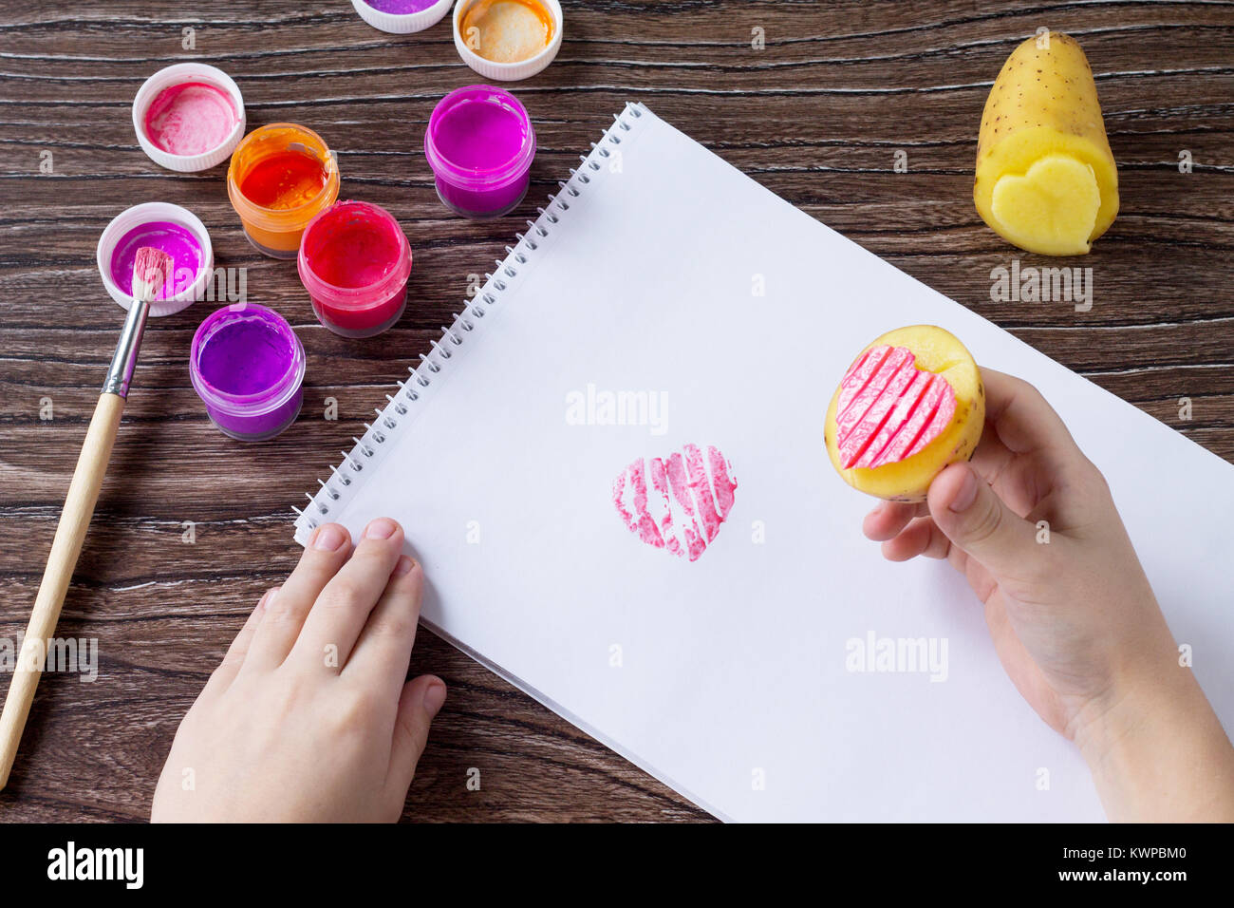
The pink paint jar at (356, 268) sits 52.7cm from the camera.
Out of the halved potato at (905, 413) and the orange paint jar at (280, 185), the one further from the camera is the orange paint jar.
The vector from the pink paint jar at (356, 268) to the paint jar at (248, 370) has a length of 5.4cm.
distance from the halved potato at (905, 413) to the potato with carved heart at (1047, 151) is roughly 13.8cm
The range from the camera to the potato with carved heart at (1047, 151) is 52.2cm.
Pixel (812, 363) lies at a distance from the orange paint jar at (280, 185) of about 20.8cm.
The distance between the camera and the paint jar at (248, 370) comes out to 52.0cm.
The segment joining pixel (813, 661) and pixel (247, 61) has a length of 31.0cm.
